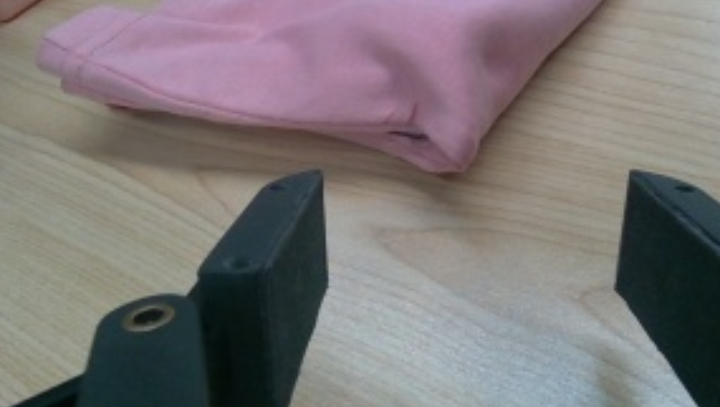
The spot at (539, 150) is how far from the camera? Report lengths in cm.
Somewhere near 15.9 centimeters.
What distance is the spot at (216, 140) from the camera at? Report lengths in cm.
Approximately 19.8 centimeters.
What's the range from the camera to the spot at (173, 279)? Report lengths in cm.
It's 16.3 centimeters away.
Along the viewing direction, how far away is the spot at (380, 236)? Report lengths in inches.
The depth is 6.1 inches.
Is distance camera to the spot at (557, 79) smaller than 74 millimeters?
No
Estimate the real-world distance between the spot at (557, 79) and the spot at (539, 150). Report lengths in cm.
About 3.3 centimeters apart.
